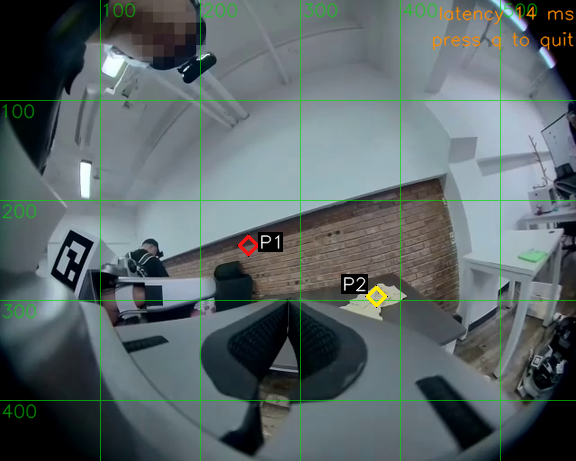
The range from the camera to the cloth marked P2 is 0.58m.
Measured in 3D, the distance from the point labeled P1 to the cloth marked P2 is 1.19m.
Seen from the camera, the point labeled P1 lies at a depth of 1.38m.
